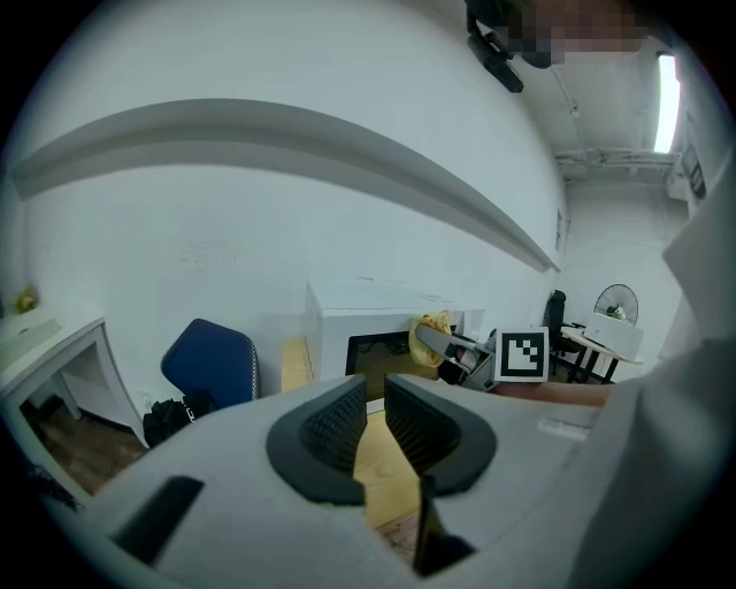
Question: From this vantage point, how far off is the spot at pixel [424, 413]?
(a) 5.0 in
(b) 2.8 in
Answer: b

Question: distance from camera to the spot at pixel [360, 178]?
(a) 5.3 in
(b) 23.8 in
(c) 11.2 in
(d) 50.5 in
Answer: b

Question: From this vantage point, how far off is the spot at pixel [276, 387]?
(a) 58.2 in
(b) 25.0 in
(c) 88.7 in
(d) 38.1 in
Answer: b

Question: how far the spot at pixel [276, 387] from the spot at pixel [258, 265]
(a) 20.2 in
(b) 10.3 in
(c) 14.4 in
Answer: a

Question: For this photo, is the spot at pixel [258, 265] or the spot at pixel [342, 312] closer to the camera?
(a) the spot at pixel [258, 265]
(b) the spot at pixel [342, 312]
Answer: b

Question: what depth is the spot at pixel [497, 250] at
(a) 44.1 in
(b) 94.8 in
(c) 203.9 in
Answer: a

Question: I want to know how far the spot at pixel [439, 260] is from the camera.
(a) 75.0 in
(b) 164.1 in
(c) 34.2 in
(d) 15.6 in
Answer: c

